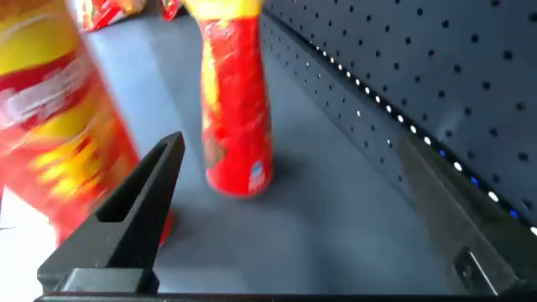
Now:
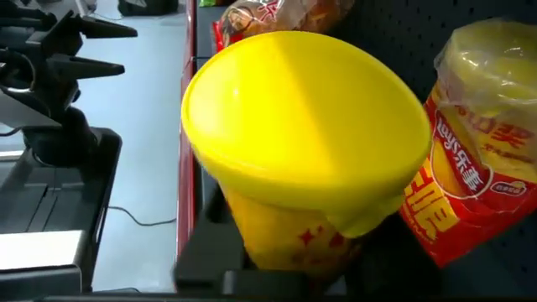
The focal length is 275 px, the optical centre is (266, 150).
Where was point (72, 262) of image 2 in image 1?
out of view
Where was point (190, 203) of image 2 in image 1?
hidden
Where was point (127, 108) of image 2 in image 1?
hidden
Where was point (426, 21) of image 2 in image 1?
out of view
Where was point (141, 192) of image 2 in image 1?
hidden
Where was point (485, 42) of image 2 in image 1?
out of view
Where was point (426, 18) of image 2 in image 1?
out of view
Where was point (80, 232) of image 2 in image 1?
out of view
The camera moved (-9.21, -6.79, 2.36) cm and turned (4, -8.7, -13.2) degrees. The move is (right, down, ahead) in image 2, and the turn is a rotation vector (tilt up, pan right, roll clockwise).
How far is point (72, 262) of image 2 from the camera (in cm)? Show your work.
Match in image 1: out of view, so can't triangulate
Estimated depth ~ 35.9 cm
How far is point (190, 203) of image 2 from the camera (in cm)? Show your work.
Match in image 1: hidden, so can't triangulate
Estimated depth ~ 29.1 cm
